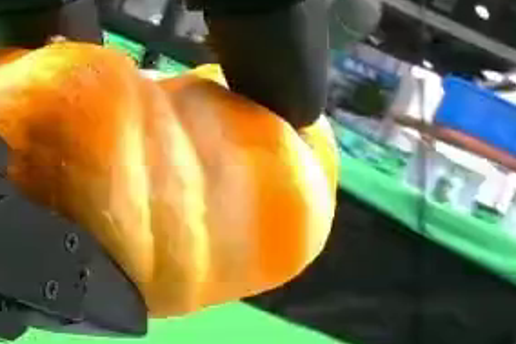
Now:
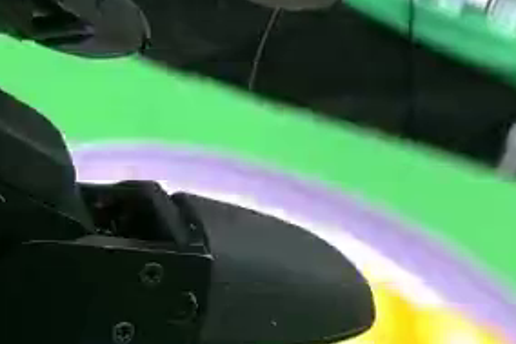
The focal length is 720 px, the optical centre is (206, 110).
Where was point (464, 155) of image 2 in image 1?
out of view
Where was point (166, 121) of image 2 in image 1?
[176, 338]
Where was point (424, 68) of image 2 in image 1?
[433, 269]
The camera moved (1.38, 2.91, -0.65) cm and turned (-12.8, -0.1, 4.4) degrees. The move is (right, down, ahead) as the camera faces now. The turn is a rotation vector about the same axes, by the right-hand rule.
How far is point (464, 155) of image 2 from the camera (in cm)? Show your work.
Match in image 1: out of view, so can't triangulate
Depth ≈ 98.7 cm
